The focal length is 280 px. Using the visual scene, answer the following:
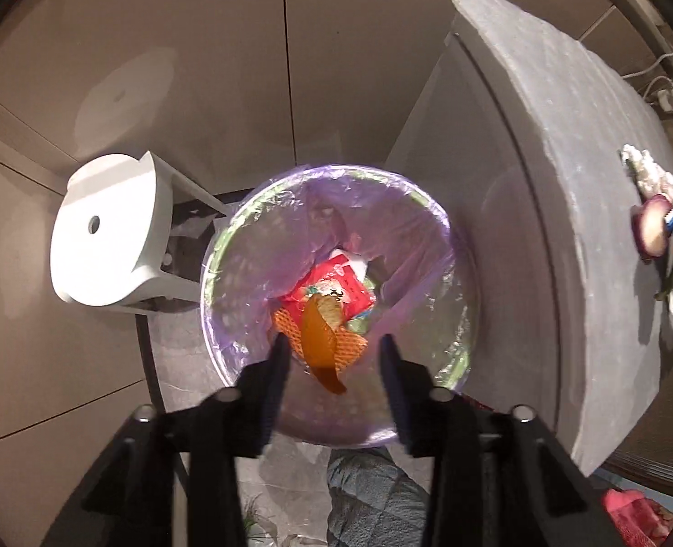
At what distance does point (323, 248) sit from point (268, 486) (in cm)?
82.5

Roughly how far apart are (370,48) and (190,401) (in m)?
0.971

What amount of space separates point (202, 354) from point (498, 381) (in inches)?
30.59

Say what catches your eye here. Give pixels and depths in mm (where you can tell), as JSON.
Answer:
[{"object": "white stool", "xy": [107, 235], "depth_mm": 342}, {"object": "round bin", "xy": [230, 345], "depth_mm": 239}, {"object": "orange peel", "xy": [321, 340]}]

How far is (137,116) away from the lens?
312 mm

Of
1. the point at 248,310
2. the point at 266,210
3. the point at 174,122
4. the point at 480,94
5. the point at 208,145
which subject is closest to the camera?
the point at 480,94

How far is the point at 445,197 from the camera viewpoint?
28.9 cm

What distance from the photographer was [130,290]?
34.3cm

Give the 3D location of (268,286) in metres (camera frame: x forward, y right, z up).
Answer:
(0.325, -0.080, -0.016)

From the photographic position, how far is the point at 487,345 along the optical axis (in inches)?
9.46

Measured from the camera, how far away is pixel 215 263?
0.238 metres

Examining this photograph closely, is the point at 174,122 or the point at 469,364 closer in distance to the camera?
the point at 469,364

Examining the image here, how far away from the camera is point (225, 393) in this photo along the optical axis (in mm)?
79

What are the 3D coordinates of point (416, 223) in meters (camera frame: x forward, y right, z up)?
(0.277, 0.082, 0.052)

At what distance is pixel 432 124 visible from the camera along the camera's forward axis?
0.918ft

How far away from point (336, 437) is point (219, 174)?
23.56 inches

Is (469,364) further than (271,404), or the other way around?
(469,364)

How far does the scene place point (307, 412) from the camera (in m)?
0.248
